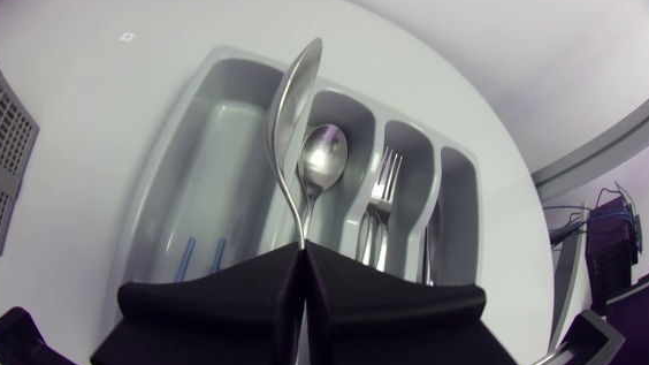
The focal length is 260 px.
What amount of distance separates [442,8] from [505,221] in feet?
1.316

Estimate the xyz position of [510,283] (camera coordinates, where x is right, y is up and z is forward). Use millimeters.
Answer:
(282, -151, 298)

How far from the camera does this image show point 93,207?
152mm

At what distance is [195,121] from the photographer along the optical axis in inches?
7.07

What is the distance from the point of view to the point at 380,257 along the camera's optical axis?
8.84 inches

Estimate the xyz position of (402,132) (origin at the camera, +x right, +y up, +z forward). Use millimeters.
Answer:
(73, 46, 235)

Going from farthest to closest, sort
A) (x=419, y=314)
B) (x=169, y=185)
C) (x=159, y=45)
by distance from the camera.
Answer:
(x=159, y=45) → (x=169, y=185) → (x=419, y=314)

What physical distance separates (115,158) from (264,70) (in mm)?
151

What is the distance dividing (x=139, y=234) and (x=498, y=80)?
27.86 inches

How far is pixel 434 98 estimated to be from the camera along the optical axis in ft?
1.201

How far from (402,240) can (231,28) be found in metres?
0.311

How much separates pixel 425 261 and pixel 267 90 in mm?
222

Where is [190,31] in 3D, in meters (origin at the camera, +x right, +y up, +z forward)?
(-0.160, 0.184, 0.248)

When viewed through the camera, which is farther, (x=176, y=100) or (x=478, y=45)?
(x=478, y=45)

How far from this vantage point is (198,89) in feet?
0.539

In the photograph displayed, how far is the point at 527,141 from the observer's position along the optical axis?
2.108 ft

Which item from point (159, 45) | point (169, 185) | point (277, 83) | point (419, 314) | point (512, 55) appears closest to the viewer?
point (419, 314)

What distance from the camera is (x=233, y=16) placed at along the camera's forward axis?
28.1 centimetres

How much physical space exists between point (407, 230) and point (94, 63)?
381 mm

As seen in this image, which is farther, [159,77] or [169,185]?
[159,77]

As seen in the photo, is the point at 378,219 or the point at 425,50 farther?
the point at 425,50

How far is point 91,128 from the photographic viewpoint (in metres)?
0.169

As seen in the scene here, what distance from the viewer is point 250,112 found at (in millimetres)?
233
